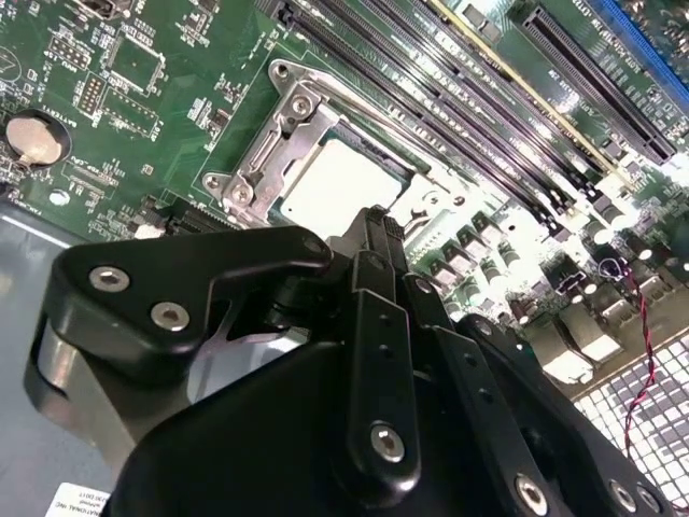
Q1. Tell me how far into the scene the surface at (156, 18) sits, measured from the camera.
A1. 149 millimeters

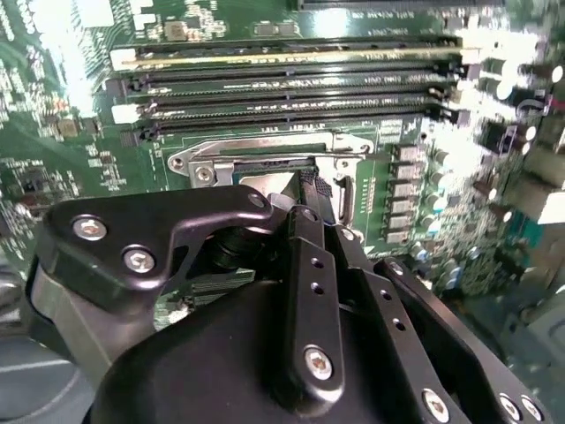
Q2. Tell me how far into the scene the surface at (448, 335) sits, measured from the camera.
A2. 97 millimeters

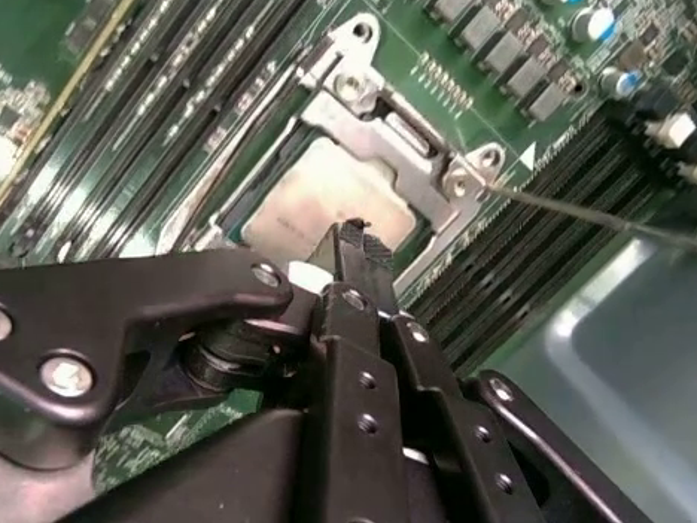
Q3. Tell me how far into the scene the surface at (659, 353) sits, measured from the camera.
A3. 186 millimeters

